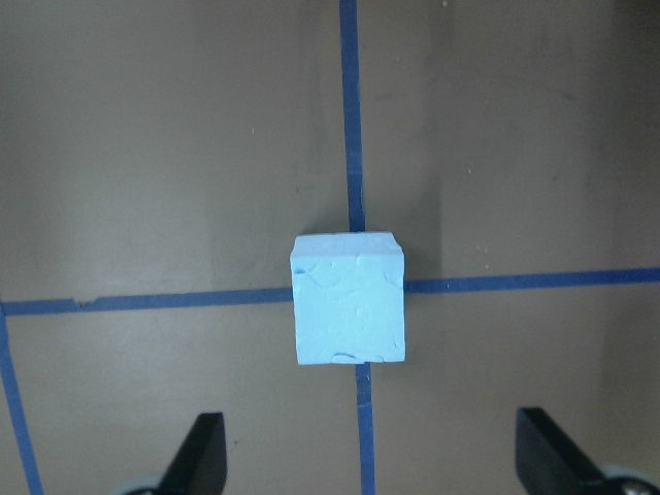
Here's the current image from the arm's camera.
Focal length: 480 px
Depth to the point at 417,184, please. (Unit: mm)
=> 295 mm
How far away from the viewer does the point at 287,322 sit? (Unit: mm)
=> 317 mm
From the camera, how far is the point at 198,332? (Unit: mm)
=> 318 mm
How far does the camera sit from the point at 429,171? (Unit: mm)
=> 293 mm
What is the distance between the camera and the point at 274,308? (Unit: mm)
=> 314 mm
